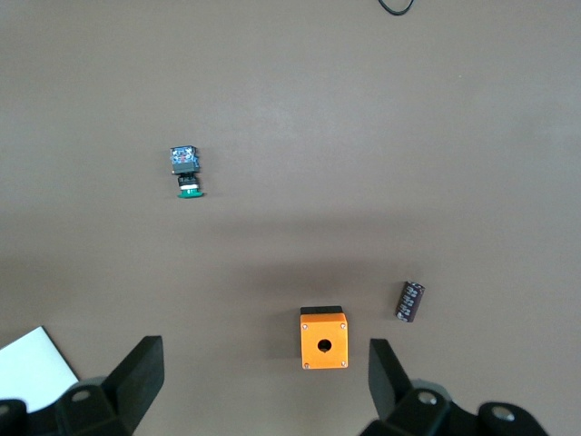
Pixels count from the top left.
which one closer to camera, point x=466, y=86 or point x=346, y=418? Closer: point x=466, y=86
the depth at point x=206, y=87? 54.8 cm from the camera.
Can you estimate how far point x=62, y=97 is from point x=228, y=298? Straight line: 41.9 cm.
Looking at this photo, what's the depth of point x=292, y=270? 59.4 cm from the camera.
